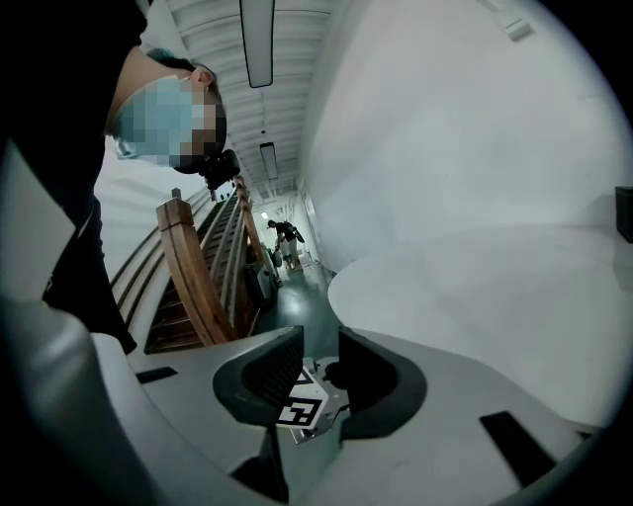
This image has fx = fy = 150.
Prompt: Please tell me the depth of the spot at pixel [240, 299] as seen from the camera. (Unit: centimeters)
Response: 150.6 cm

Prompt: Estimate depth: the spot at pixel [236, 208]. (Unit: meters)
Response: 2.048 m

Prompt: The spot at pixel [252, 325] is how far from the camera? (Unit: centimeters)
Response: 158.2 cm

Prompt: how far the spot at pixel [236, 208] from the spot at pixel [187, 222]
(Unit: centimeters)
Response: 153.6 cm

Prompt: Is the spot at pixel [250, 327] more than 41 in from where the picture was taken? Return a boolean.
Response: true

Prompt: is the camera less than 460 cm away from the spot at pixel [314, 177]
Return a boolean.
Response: true

